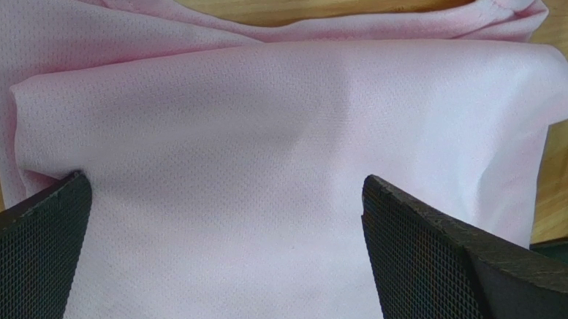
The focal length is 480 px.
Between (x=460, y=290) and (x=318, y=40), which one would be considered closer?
(x=460, y=290)

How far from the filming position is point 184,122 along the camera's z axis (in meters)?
0.154

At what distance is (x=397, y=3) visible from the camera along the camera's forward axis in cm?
20.0

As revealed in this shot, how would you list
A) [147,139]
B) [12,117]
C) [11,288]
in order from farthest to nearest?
[147,139], [12,117], [11,288]

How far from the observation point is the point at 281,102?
173 mm

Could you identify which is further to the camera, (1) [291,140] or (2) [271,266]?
(2) [271,266]

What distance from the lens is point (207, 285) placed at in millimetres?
196

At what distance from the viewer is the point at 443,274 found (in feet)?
0.328

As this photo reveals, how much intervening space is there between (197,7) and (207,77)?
23 mm

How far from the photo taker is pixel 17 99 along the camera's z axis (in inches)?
4.70

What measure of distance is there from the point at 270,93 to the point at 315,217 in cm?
6.9

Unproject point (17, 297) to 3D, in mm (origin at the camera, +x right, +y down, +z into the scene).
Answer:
(-56, 29, 96)

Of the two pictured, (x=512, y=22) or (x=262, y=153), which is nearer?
(x=262, y=153)

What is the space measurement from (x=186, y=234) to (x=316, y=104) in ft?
0.229

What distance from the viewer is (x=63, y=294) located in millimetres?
124

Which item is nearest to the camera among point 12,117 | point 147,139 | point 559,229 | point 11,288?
point 11,288

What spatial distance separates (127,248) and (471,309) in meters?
0.117

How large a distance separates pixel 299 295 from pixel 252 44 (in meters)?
0.126

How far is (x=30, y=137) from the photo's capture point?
0.406 feet

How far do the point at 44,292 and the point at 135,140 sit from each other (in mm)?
54

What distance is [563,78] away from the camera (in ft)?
0.844

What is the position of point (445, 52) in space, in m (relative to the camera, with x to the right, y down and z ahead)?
(0.070, -0.047, 0.214)

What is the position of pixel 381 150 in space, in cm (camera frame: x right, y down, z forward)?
(4.2, -0.4, 21.7)
